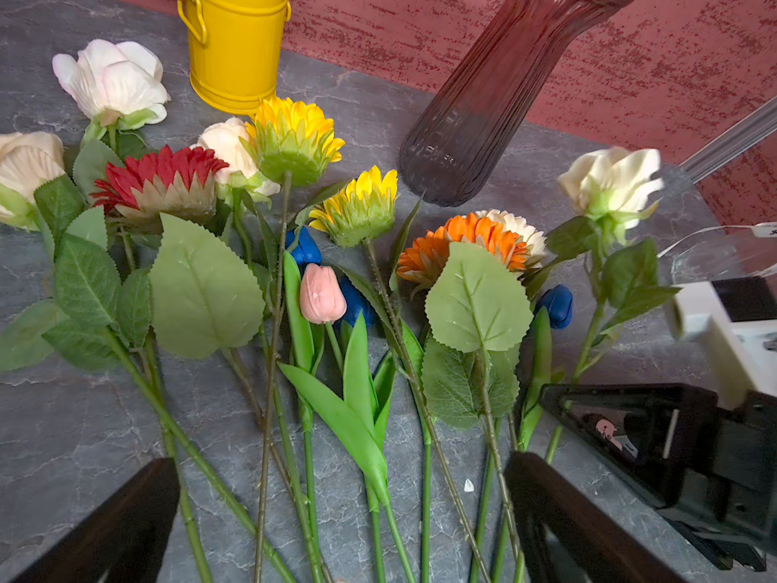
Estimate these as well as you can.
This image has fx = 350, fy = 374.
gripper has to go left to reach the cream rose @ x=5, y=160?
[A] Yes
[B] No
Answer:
A
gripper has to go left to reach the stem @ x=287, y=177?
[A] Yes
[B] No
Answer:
A
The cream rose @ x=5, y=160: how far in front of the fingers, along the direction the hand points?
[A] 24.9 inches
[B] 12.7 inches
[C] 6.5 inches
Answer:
C
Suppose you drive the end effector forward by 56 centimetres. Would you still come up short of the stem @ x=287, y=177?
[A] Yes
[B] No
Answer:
B
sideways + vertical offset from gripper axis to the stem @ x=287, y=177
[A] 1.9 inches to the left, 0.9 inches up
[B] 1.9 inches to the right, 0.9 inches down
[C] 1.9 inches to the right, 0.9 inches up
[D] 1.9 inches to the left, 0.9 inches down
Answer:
A
